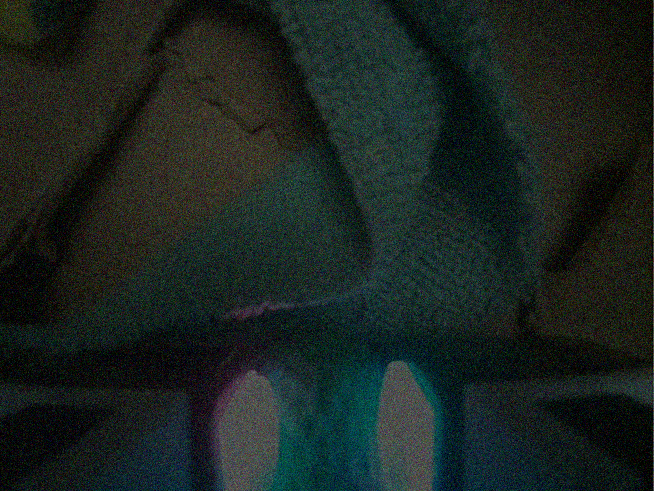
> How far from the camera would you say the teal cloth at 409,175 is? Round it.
The camera is 5 cm from the teal cloth at 409,175.
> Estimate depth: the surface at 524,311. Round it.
Maybe 8 cm.
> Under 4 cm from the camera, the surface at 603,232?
no
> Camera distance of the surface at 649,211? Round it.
It's 8 cm away.
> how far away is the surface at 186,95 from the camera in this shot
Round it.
Looks like 8 cm.
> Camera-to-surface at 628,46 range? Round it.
Maybe 8 cm.
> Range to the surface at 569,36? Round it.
Estimated at 8 cm.
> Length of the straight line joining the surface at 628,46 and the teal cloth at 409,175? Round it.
Best guess: 9 cm.
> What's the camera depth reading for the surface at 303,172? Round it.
The depth is 7 cm.
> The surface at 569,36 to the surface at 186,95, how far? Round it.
Somewhere around 10 cm.
